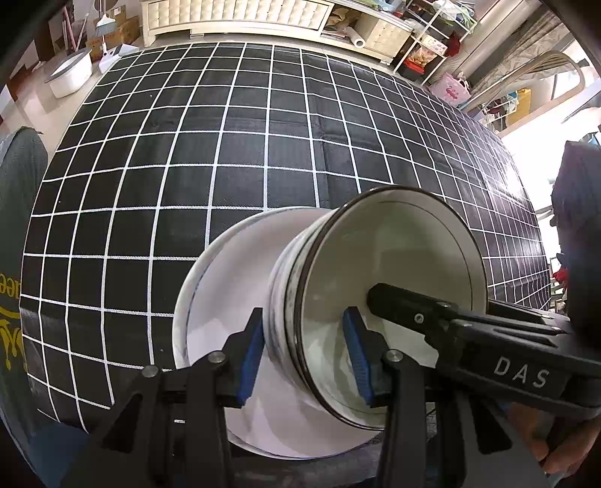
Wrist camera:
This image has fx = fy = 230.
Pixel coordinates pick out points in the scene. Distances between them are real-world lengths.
How far is the spot at (415, 73) located from the spot at (209, 167)? Tell me briefly. Answer: Just about 73.6in.
Quick one: the spot at (473, 265) or the spot at (199, 160), which is farther out from the camera? Tell me briefly. Answer: The spot at (199, 160), by depth.
I'd like to know which is nearer the camera: the spot at (395, 108) or the spot at (340, 183). Answer in a sentence. Answer: The spot at (340, 183) is closer to the camera.
Estimate depth: the spot at (209, 167). Tell me briefly. Answer: About 7.8in.
Let me check the distance from the spot at (340, 183) to the spot at (473, 265). Tell me briefly. Answer: About 6.4in.
